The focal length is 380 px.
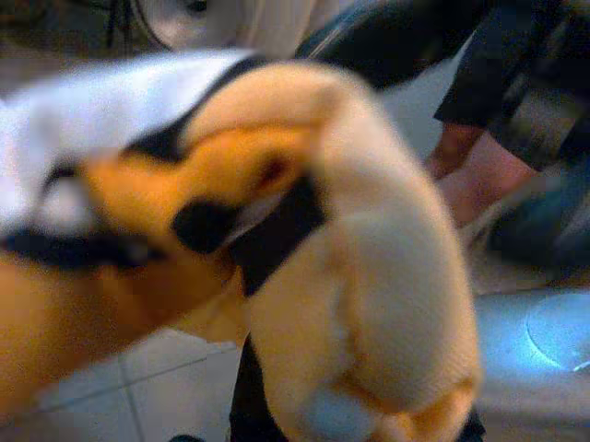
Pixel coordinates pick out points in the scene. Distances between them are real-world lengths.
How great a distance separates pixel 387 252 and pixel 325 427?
2.9 cm

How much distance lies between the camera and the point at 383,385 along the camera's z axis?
0.054 m

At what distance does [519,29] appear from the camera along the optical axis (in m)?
0.133

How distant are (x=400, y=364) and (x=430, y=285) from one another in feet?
0.043

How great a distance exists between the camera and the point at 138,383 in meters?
0.724

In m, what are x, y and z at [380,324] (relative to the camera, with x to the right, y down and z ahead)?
(0.011, 0.014, 0.052)

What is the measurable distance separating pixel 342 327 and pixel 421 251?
0.056 ft

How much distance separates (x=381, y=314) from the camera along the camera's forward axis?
5.2 centimetres

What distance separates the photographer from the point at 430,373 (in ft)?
0.173

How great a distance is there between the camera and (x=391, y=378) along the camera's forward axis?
0.053 meters

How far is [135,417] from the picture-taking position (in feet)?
2.244

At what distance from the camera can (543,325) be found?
0.244 meters

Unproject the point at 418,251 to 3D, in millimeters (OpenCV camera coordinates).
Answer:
(19, 5, 58)

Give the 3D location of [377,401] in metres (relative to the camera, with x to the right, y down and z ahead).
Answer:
(0.012, 0.028, 0.058)

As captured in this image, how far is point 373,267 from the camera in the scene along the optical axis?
0.178 ft
